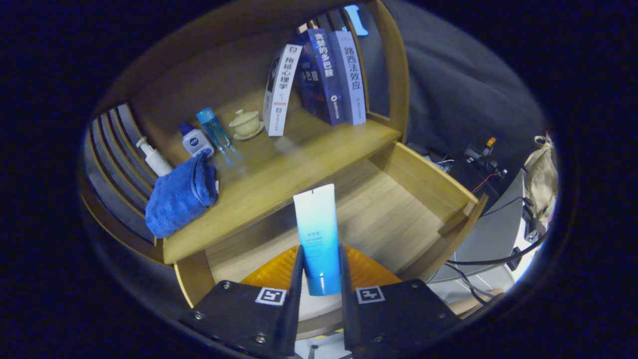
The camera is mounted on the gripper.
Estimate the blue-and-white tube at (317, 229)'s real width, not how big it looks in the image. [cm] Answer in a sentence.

The estimated width of the blue-and-white tube at (317, 229) is 3.6 centimetres.

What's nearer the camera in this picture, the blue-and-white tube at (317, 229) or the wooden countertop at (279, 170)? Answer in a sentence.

Measured from the camera, the closer of the blue-and-white tube at (317, 229) and the wooden countertop at (279, 170) is the blue-and-white tube.

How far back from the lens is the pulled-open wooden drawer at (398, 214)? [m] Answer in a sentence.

Measured from the camera, the pulled-open wooden drawer at (398, 214) is 0.291 metres away.

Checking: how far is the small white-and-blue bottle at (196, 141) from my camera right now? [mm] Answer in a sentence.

The range from the camera to the small white-and-blue bottle at (196, 141) is 300 millimetres.

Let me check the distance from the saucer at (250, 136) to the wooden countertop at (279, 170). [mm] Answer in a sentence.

From the saucer at (250, 136) to the wooden countertop at (279, 170) it is 176 millimetres.

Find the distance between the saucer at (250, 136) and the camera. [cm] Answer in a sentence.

The range from the camera to the saucer at (250, 136) is 35.5 centimetres.

